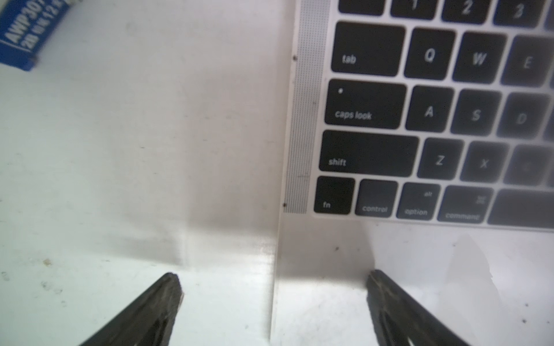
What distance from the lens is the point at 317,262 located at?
100 millimetres

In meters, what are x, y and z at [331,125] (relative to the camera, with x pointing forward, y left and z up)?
(0.082, -0.025, 0.018)

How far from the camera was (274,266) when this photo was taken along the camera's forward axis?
10.5 cm

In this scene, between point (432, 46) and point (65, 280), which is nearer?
point (432, 46)

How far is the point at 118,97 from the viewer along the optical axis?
0.281 ft

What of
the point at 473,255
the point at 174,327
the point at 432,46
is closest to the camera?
the point at 432,46

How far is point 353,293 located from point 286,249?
4.4cm

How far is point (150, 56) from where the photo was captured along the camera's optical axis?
3.21 inches

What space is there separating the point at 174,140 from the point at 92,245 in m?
0.07

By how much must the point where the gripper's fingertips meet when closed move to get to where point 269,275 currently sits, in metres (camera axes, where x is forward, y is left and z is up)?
(0.012, 0.002, -0.004)

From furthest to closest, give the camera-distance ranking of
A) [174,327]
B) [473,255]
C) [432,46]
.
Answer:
[174,327], [473,255], [432,46]

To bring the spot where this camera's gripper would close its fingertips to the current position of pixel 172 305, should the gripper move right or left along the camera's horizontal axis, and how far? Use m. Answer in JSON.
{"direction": "left", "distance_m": 0.046}

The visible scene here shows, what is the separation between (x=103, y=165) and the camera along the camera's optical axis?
0.306 feet

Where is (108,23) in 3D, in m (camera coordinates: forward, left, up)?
(0.079, 0.067, 0.056)

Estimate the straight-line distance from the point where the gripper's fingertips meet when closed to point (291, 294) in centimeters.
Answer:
2.0

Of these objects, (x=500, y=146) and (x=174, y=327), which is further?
(x=174, y=327)

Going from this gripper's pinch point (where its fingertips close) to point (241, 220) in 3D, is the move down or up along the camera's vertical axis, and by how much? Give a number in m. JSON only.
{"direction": "up", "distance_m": 0.027}

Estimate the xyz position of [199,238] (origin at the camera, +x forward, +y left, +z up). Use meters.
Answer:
(0.103, 0.039, -0.034)

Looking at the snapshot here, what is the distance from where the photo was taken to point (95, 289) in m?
0.11

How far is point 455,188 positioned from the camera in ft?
0.28

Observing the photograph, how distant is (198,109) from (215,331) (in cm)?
12.0

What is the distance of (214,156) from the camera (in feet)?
0.30

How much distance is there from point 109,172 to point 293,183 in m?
0.09

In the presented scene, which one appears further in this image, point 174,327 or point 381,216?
point 174,327

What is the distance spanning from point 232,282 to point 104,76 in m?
0.11

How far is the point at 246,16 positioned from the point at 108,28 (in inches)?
2.24

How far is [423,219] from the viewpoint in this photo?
9.1 cm
